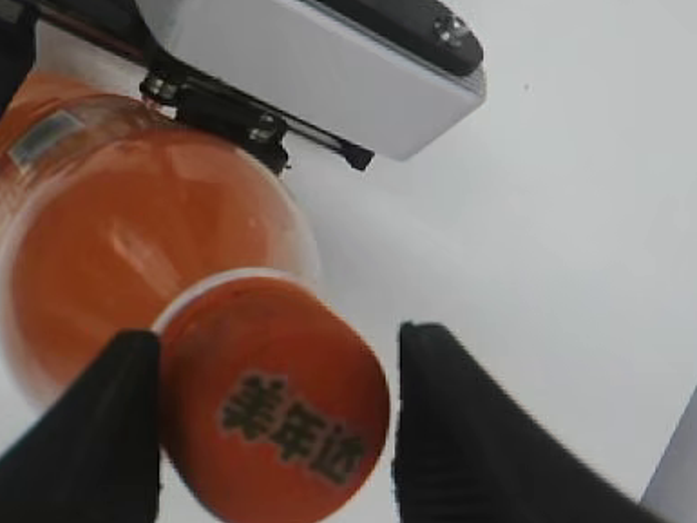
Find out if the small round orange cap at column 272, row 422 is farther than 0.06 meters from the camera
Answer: Yes.
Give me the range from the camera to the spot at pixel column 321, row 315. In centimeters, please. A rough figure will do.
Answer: 11 centimeters.
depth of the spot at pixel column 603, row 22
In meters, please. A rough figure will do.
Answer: 0.41 meters.
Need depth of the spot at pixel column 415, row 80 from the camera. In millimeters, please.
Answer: 167 millimeters.
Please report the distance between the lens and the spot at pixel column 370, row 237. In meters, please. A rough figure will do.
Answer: 0.38 meters.
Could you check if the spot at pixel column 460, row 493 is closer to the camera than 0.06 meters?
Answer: No.
